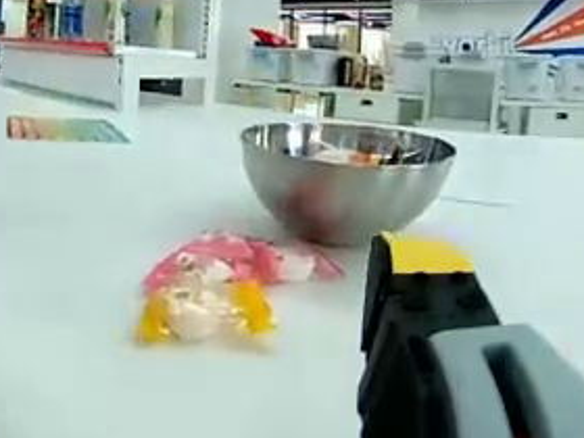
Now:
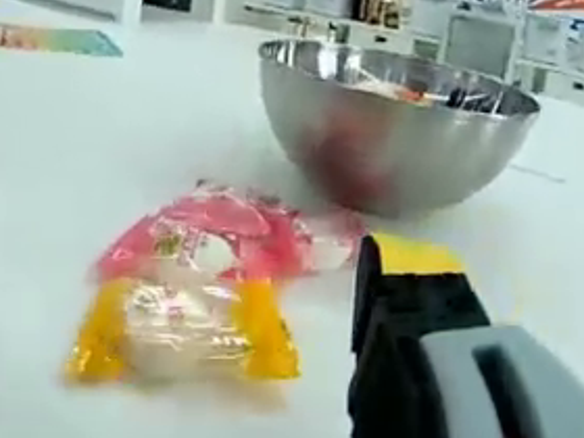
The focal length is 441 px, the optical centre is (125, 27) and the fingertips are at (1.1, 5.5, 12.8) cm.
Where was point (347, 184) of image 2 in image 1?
[311, 228]
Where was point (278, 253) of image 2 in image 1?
[261, 268]
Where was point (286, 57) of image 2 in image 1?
[262, 140]
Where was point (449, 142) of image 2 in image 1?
[381, 191]
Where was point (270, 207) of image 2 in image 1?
[255, 242]
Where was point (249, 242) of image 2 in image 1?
[242, 263]
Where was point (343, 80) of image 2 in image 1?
[306, 153]
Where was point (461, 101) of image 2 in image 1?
[401, 157]
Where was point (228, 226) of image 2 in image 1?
[226, 253]
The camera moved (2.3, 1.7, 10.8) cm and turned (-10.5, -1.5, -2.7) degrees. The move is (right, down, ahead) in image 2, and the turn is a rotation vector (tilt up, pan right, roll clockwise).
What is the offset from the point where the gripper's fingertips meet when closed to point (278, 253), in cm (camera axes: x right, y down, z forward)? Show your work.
Match in image 1: (261, 268)
Lens distortion: too large to triangulate
Depth by eye ≈ 17.1 cm
Right of the camera ≈ 6.9 cm
Down from the camera ≈ 10.2 cm
From the fingertips = (right, down, depth) − fingertips = (6.9, 10.2, 17.1) − (1.1, 5.5, 12.8) = (5.8, 4.7, 4.3) cm
Between the fingers? no
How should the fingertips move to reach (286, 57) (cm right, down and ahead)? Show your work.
Match in image 1: (262, 140)
Lens distortion: too large to triangulate
Depth by eye ≈ 30.3 cm
Right of the camera ≈ 11.7 cm
Down from the camera ≈ 2.1 cm
From the fingertips = (right, down, depth) − fingertips = (11.7, 2.1, 30.3) − (1.1, 5.5, 12.8) = (10.6, -3.4, 17.5) cm
Between the fingers? no
